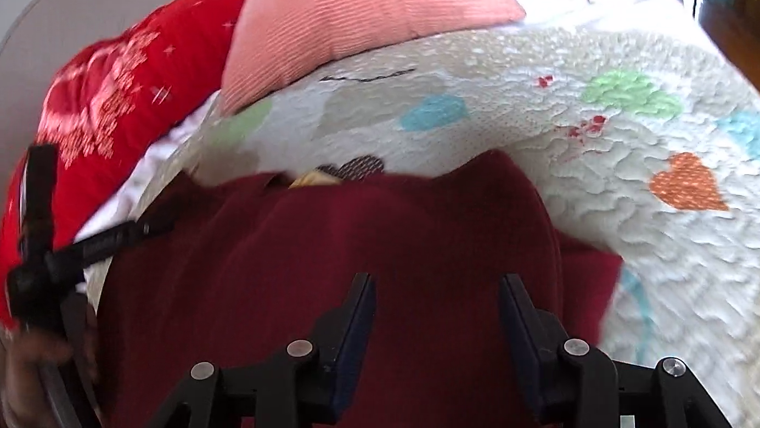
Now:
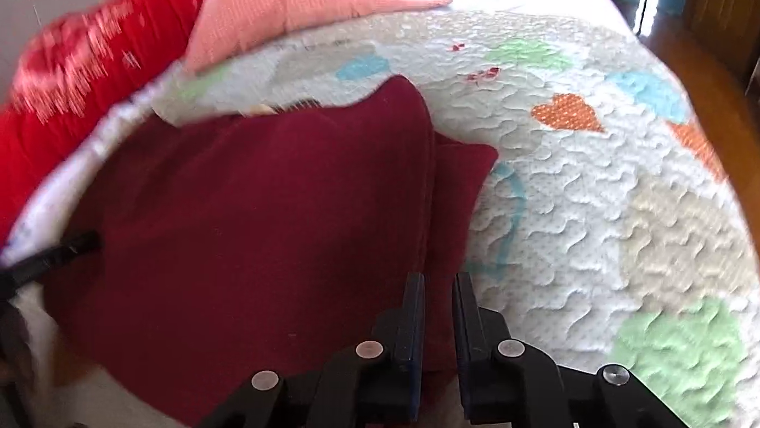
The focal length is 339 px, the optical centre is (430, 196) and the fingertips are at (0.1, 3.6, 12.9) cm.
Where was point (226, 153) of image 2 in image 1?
[276, 242]
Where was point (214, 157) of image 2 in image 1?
[260, 251]
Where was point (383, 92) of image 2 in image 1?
[481, 169]
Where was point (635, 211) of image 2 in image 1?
[756, 319]
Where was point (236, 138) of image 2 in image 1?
[287, 220]
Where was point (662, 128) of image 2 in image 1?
out of view
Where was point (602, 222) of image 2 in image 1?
[728, 342]
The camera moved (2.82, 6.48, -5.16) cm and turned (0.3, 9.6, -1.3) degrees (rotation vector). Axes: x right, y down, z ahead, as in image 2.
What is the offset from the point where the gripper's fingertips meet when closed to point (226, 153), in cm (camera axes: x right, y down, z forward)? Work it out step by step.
Same point in image 1: (276, 242)
Lens distortion: too large to triangulate
Depth ≈ 23.1 cm
Right of the camera ≈ -16.1 cm
Down from the camera ≈ -3.4 cm
From the fingertips = (right, down, depth) - fingertips = (-16.1, -3.4, 23.1) - (0.1, 3.6, 12.9) = (-16.2, -7.0, 10.2) cm
Would closing now pinch that exact spot? no
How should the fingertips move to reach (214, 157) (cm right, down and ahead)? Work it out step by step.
Same point in image 1: (260, 251)
Lens distortion: too large to triangulate
Depth ≈ 22.9 cm
Right of the camera ≈ -17.2 cm
Down from the camera ≈ -3.1 cm
From the fingertips = (right, down, depth) - fingertips = (-17.2, -3.1, 22.9) - (0.1, 3.6, 12.9) = (-17.3, -6.7, 10.0) cm
Would closing now pinch that exact spot? no
